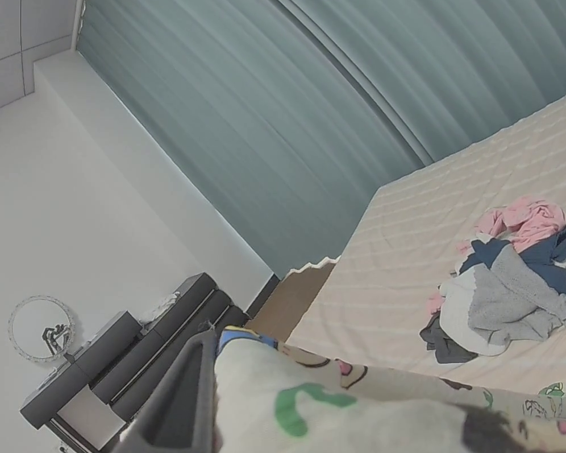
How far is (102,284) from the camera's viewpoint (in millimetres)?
2018

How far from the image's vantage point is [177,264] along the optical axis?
95.35 inches

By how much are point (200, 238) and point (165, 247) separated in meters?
0.34

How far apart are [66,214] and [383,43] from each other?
2.47 m

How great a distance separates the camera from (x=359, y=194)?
1.75 meters

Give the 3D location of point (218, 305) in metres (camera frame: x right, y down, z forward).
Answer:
(-0.489, 0.629, 2.277)

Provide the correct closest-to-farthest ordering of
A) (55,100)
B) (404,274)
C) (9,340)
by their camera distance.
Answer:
(404,274), (9,340), (55,100)

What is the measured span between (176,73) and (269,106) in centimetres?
72.6

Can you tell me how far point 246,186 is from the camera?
2130 millimetres

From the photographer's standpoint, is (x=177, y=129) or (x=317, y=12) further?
(x=177, y=129)

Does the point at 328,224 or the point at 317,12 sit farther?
the point at 328,224

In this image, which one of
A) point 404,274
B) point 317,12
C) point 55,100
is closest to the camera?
point 404,274

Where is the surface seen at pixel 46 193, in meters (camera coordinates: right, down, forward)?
(-1.912, -0.220, 1.889)

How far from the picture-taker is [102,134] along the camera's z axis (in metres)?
1.98

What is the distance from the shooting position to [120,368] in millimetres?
1661

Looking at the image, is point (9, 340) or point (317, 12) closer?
point (317, 12)

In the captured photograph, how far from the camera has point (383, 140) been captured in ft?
4.78

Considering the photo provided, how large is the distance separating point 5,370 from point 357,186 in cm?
266.7

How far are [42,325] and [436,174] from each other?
100.58 inches

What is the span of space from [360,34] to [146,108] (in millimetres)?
1747

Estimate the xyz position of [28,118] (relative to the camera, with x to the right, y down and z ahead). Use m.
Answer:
(-2.273, -0.930, 1.891)

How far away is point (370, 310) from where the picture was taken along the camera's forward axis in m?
0.86

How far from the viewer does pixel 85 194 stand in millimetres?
2092
